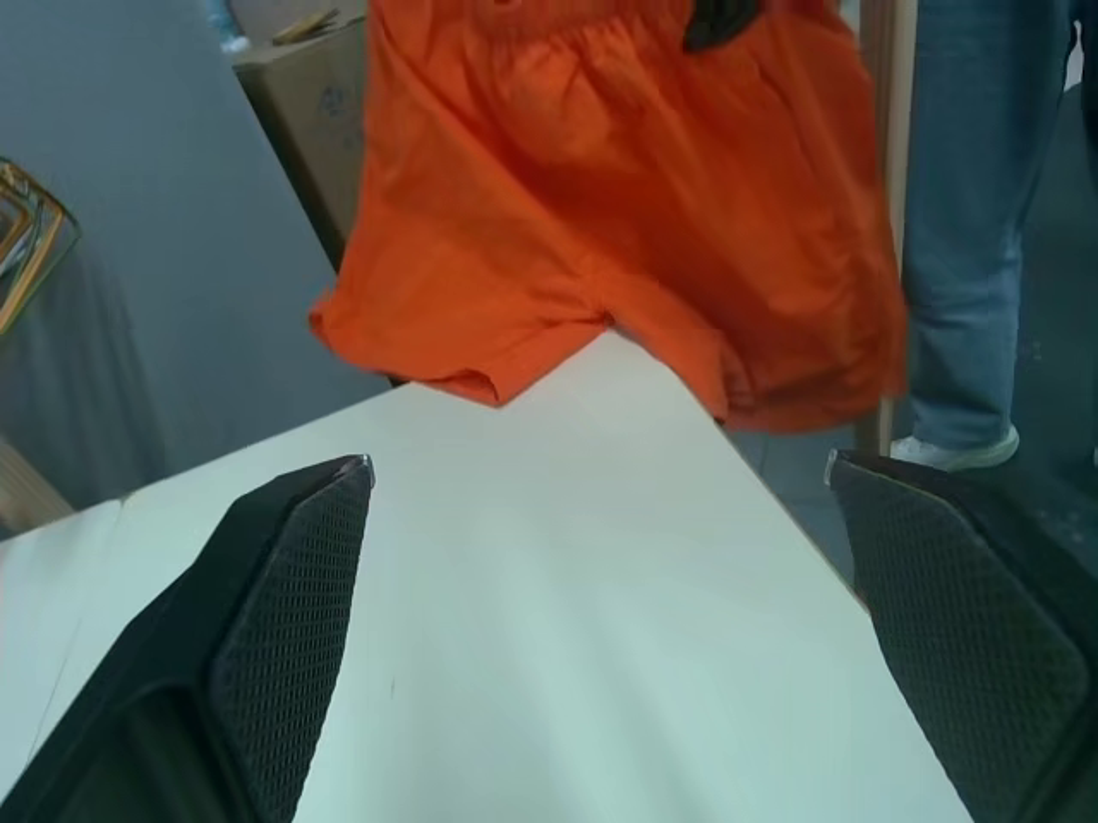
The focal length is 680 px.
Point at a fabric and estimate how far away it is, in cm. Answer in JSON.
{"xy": [573, 179], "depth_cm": 46.5}
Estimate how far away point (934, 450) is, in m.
1.093
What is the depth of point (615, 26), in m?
0.410
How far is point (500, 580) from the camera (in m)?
0.341
